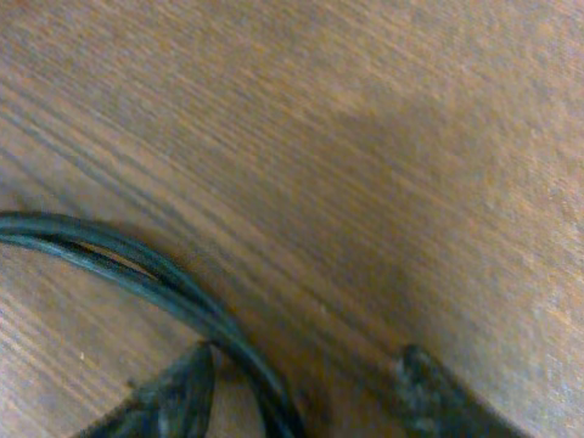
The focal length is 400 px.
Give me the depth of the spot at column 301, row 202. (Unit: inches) 4.2in
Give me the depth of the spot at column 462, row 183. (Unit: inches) 4.1in
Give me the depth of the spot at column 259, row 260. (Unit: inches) 4.2in
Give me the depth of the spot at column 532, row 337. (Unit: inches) 3.8in
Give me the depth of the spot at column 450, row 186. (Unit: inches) 4.1in
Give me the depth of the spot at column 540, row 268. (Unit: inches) 3.9in
